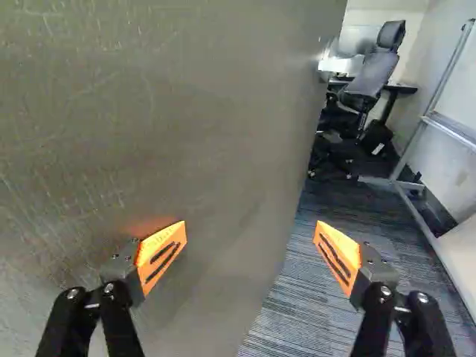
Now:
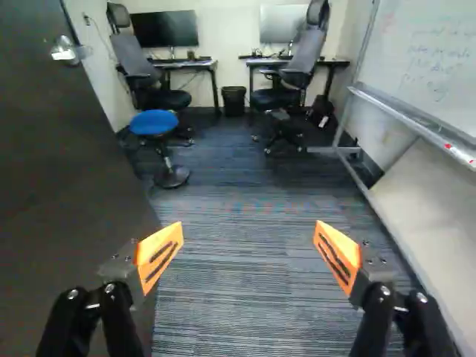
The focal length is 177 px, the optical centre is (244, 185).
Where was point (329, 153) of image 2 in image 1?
[385, 186]
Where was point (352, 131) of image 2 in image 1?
[416, 165]
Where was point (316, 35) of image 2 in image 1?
[387, 58]
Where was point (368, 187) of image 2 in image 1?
[435, 236]
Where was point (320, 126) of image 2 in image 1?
[374, 153]
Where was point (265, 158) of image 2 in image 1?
[308, 181]
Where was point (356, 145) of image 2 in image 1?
[418, 181]
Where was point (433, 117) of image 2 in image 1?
out of view
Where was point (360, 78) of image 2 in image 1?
[437, 108]
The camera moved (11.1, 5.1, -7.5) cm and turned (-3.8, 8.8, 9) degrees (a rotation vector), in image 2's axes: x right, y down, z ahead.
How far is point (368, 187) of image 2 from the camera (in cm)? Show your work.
In image 1: (435, 236)
Lens distortion: too large to triangulate
Estimated depth ~ 147.0 cm
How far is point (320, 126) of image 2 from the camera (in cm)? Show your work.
In image 1: (374, 153)
Lens distortion: small
Without the rotation = (374, 153) rotated by (3.8, -8.8, -9) degrees = (331, 128)
Parallax in x = 331 - 320 = 11 px
Pixels from centre = 331 - 244 = 87 px
Depth = (focal length * move right - pixels from centre * move ahead) / parallax = (177 * 11.1 - 87 * (-7.5)) / 11 = (1964.7 - (-652.5)) / 11 = 2617.2 / 11 = 237.9 cm
